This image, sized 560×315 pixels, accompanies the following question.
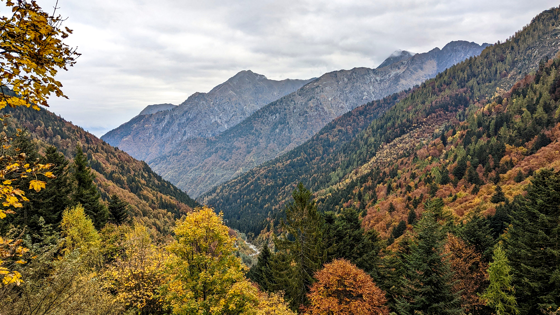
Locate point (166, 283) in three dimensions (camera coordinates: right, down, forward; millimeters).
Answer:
(-10503, 11606, 23203)

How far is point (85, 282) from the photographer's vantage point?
715 inches

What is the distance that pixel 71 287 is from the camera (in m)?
17.8

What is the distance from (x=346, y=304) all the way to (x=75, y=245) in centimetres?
3460

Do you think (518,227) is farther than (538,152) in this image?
No

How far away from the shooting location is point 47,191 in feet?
119

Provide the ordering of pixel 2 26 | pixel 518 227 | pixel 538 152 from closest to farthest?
1. pixel 2 26
2. pixel 518 227
3. pixel 538 152

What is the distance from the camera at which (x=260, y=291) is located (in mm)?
44000

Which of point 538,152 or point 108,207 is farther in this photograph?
point 538,152

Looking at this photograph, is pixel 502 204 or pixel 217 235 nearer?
pixel 217 235

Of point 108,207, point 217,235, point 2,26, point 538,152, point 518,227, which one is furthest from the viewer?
point 538,152

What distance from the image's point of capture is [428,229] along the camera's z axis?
1060 inches

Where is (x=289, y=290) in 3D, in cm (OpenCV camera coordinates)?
(131, 1894, 3588)

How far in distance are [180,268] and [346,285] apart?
21129 mm

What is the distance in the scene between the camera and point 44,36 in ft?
20.3

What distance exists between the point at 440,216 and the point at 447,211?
30.8ft

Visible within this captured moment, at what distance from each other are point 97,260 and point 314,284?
26.0 meters

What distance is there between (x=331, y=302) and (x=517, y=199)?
154ft

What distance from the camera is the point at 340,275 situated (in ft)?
103

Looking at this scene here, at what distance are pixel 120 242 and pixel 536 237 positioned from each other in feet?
180

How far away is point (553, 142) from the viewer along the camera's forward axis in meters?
72.4

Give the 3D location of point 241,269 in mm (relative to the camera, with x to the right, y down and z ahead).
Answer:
(-4056, 11708, 26406)

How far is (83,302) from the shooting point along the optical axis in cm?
1648
